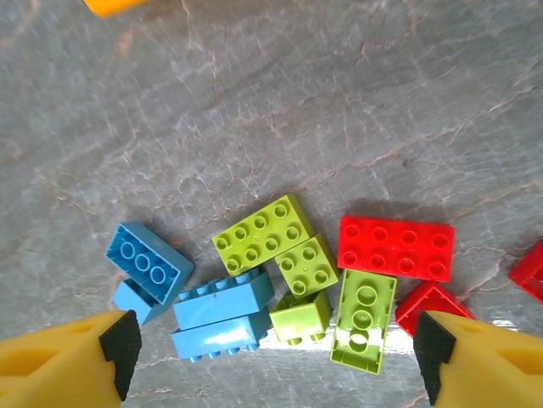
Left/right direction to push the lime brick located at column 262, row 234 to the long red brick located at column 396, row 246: right.
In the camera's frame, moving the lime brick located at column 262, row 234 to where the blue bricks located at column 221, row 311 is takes 28 mm left, 52 mm down and 0 mm forward.
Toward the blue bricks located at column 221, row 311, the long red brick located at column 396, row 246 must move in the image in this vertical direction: down.
